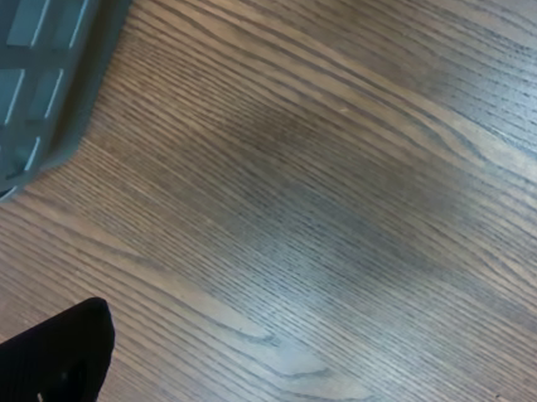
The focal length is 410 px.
<question>I'm aiming for the grey plastic basket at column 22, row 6: left or right from here?
A) left
B) right</question>
<answer>A) left</answer>
<question>Along the direction of approach, how far does the grey plastic basket lie ahead of the tips?
A) 10.3 cm
B) 17.8 cm
C) 30.6 cm</question>
<answer>A) 10.3 cm</answer>
<question>To center the gripper's aim on the grey plastic basket, which vertical direction in the camera picture?
A) up
B) down</question>
<answer>A) up</answer>
